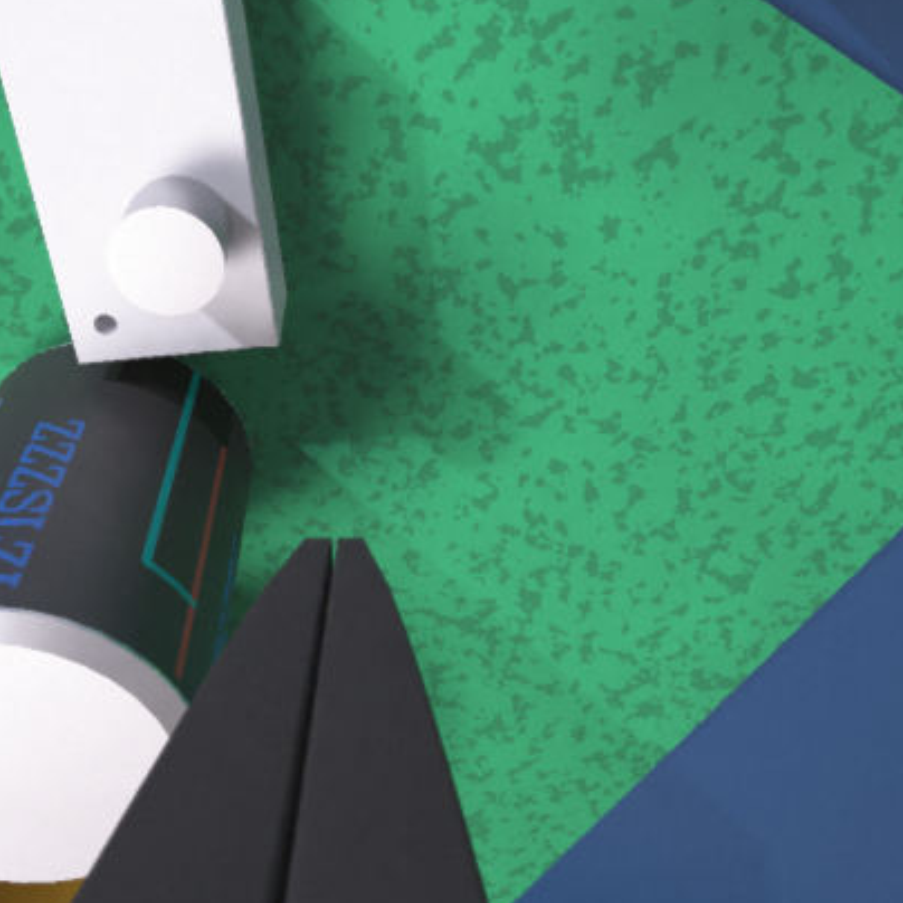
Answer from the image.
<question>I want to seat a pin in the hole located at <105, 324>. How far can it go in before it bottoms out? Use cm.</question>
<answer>0.5</answer>
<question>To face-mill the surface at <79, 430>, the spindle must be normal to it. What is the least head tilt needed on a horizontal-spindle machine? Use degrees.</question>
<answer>0</answer>
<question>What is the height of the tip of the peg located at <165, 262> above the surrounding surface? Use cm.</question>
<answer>1.9</answer>
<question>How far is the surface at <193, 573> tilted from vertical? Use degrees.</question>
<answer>0</answer>
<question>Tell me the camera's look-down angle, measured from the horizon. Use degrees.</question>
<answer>56</answer>
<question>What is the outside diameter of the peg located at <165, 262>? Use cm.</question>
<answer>2.4</answer>
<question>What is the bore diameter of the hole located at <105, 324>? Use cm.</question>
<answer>0.5</answer>
